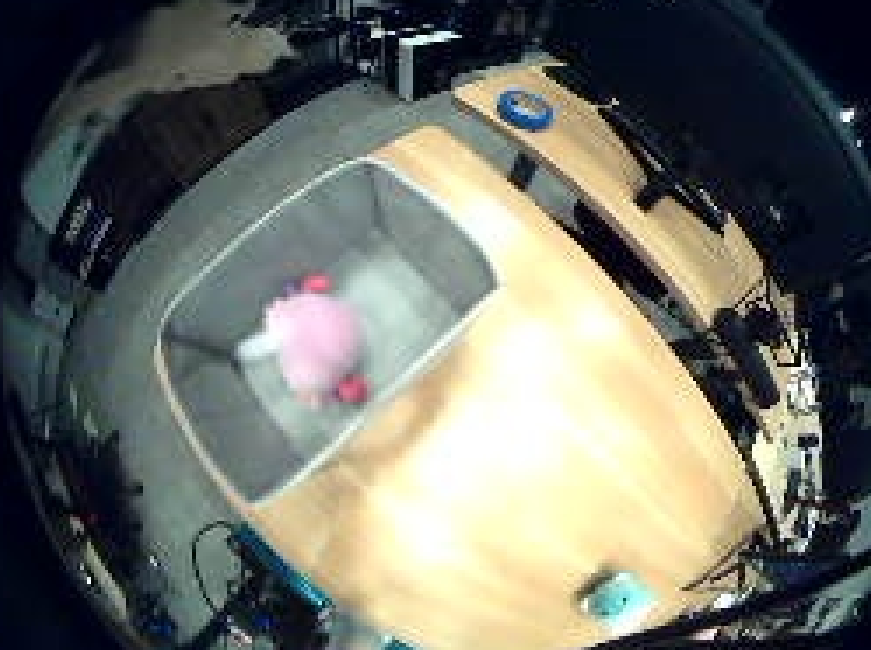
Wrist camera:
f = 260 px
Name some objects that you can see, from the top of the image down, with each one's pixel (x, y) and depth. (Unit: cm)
1. blue tape roll: [522, 110], 50.1 cm
2. gray fabric storage bin: [393, 249], 39.5 cm
3. red object: [316, 281], 32.4 cm
4. pink plush toy: [316, 340], 26.4 cm
5. red object: [351, 389], 29.8 cm

